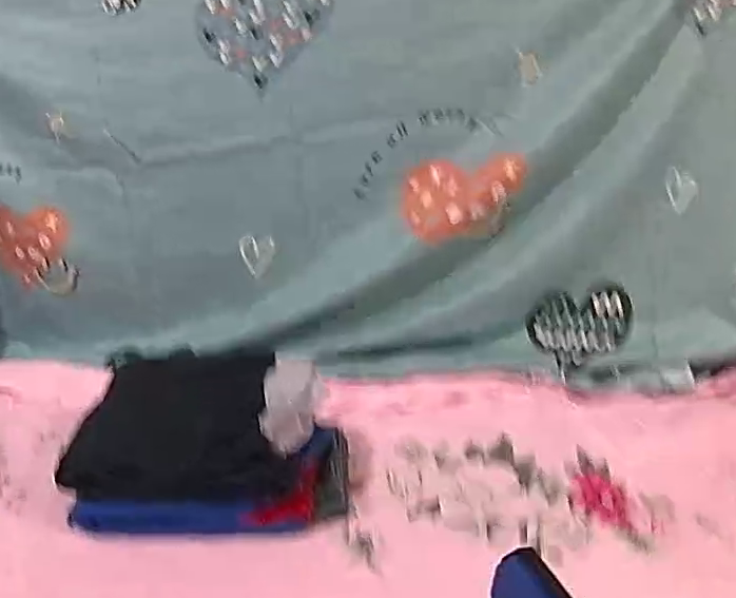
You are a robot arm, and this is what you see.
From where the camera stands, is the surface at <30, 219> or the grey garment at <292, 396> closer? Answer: grey garment at <292, 396>
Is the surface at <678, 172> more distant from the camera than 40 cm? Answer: Yes
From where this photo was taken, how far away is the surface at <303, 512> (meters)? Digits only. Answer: 0.545
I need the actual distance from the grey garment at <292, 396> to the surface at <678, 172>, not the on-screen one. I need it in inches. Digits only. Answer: 23.0
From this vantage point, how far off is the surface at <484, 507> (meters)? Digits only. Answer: 0.589
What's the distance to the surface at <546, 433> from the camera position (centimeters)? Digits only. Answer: 70.3
